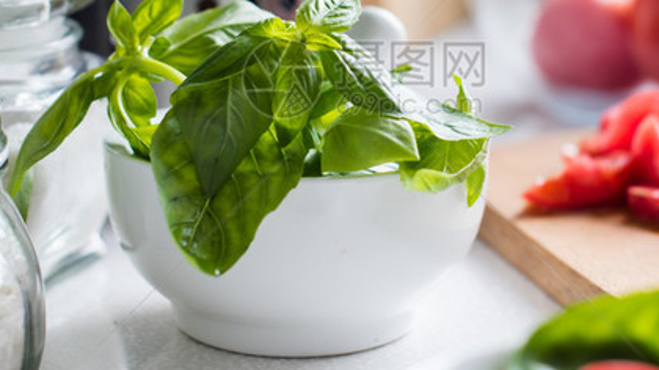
The overall length of the green basil sprig at (259, 113) works out to 0.141 metres.
From the green basil sprig at (259, 113) to the white ceramic bowl at (302, 262) it is 0.055 metres.
Relative to the camera, the green basil sprig at (259, 113) sits at a depth of 0.641 metres.
